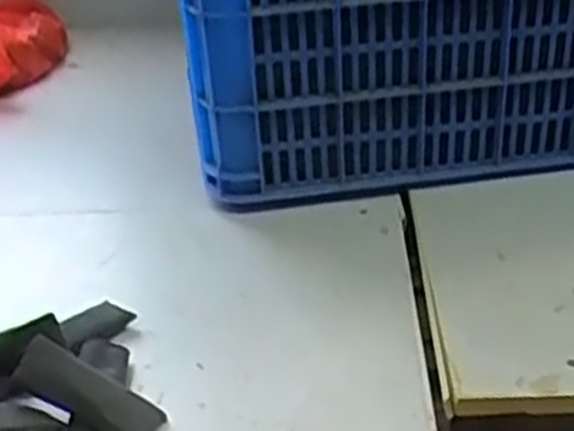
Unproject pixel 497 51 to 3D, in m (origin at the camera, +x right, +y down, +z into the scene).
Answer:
(0.192, -0.149, 0.838)

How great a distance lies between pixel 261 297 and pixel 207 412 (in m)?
0.133

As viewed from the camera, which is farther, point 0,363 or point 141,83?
point 141,83

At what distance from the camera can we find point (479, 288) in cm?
75.8

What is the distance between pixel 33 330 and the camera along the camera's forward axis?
65.5cm

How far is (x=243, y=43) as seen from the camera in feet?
2.679

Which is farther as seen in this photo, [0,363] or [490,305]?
[490,305]

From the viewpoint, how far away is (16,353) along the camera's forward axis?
65.5 centimetres

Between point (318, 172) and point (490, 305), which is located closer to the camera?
point (490, 305)

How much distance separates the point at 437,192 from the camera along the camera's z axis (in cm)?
89.7

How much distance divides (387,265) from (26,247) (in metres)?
0.336

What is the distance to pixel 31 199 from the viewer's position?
96.6 cm

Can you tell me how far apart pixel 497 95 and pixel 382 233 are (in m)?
0.166

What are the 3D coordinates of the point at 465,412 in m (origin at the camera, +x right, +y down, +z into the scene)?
(0.130, 0.143, 0.662)

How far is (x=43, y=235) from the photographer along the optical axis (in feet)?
2.893

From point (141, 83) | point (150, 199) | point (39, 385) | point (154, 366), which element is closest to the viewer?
point (39, 385)

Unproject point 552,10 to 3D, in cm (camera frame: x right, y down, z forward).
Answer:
(23.1, -17.9, 80.2)

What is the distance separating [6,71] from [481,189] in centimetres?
61.6

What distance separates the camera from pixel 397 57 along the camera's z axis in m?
0.831

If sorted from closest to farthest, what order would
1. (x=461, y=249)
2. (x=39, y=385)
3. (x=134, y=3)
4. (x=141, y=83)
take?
(x=39, y=385), (x=461, y=249), (x=141, y=83), (x=134, y=3)

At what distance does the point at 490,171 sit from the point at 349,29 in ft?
0.687

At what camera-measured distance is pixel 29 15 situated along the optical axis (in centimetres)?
125.8

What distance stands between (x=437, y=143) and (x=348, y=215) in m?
0.110
